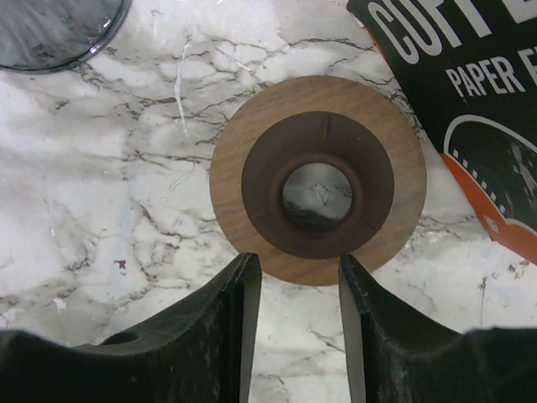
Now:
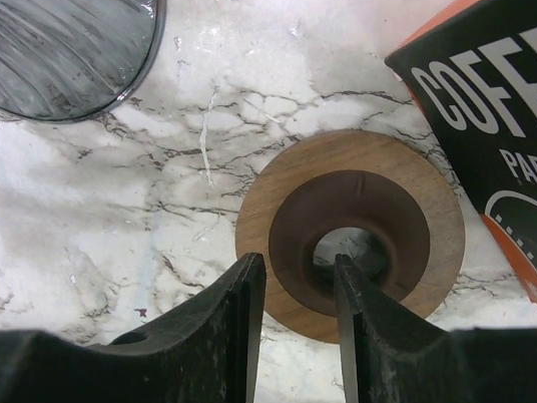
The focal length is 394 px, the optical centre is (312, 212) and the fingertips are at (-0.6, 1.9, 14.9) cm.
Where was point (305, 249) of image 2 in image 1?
[276, 186]
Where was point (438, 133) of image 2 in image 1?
[398, 77]
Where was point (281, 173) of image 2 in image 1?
[251, 116]
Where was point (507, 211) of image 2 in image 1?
[461, 141]
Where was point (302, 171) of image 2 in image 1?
[271, 114]
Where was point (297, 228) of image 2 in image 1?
[267, 167]
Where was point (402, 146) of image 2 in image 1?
[364, 88]
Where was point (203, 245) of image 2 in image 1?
[180, 193]
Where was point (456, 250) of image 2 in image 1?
[418, 188]
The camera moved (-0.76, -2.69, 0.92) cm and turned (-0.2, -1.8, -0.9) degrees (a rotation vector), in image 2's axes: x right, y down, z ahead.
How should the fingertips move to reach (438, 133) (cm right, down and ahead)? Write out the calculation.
Same point in image 1: (398, 77)
Lens distortion: small
Corrected for the turn = (398, 77) rotated by (0.2, 1.8, 0.9) degrees = (413, 76)
Shift in y = 76 - 133 = -57 px
Pixels from centre = 76 - 212 = -136 px
Depth = (focal length * move down - pixels from centre * move ahead) / shift = (394 * (-2.69) - (-136) * 0.92) / (-57) = (-1059.86 - (-125.12)) / (-57) = -934.74 / (-57) = 16.4 cm
Right of the camera = (x - centre x) * depth / focal length = (438 - 312) * 16.4 / 394 = 5.2 cm
Down from the camera = (y - centre y) * depth / focal length = (133 - 212) * 16.4 / 394 = -3.3 cm
Offset = (right, down, depth) - fingertips = (5.2, -3.3, 16.4) - (-0.6, 1.9, 14.9) = (5.8, -5.2, 1.5) cm
Would the fingertips close on that exact spot? no
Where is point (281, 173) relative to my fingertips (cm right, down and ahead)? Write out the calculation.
Same point in image 1: (251, 116)
Lens distortion: small
Corrected for the turn = (251, 116) rotated by (0.2, 1.8, 0.9) degrees = (265, 114)
Shift in y = 114 - 173 = -59 px
Pixels from centre = 114 - 212 = -98 px
Depth = (focal length * move down - pixels from centre * move ahead) / shift = (394 * (-2.69) - (-98) * 0.92) / (-59) = (-1059.86 - (-90.16)) / (-59) = -969.7 / (-59) = 16.4 cm
Right of the camera = (x - centre x) * depth / focal length = (281 - 312) * 16.4 / 394 = -1.3 cm
Down from the camera = (y - centre y) * depth / focal length = (173 - 212) * 16.4 / 394 = -1.6 cm
Offset = (right, down, depth) - fingertips = (-1.3, -1.6, 16.4) - (-0.6, 1.9, 14.9) = (-0.7, -3.5, 1.5) cm
Would the fingertips close on that exact spot? no
